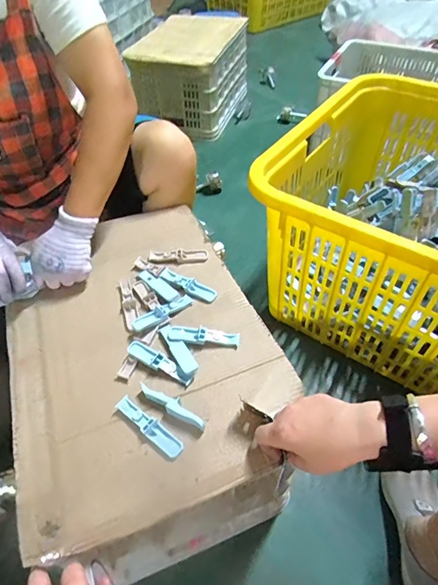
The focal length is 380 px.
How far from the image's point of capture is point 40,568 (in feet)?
1.300

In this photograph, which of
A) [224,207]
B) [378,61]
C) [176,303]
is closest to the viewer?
[176,303]

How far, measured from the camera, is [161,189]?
0.754m

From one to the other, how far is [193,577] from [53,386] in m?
0.396

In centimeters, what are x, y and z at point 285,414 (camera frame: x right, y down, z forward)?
(7.1, 13.0, 41.0)

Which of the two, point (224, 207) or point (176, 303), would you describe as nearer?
point (176, 303)

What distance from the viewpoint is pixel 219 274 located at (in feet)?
2.084

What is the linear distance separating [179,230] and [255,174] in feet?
0.569

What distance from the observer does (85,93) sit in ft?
2.018

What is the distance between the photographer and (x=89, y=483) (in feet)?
1.404

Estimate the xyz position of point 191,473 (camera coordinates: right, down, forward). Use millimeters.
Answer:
(-31, 203, 431)

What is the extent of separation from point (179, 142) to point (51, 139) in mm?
235

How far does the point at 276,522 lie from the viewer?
0.688 meters

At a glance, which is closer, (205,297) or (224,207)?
(205,297)

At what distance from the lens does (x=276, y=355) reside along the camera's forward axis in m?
0.531

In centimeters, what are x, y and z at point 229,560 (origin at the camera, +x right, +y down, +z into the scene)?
(1.8, 45.2, 64.8)

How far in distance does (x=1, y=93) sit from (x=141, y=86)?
114.0 centimetres

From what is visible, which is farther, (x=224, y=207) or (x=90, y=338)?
(x=224, y=207)

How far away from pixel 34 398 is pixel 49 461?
0.095 meters

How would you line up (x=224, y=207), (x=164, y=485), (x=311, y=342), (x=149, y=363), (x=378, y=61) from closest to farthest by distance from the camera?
(x=164, y=485), (x=149, y=363), (x=311, y=342), (x=224, y=207), (x=378, y=61)

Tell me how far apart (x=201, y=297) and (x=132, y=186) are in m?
0.303

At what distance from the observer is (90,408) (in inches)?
19.27

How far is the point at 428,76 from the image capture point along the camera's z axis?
5.177 feet
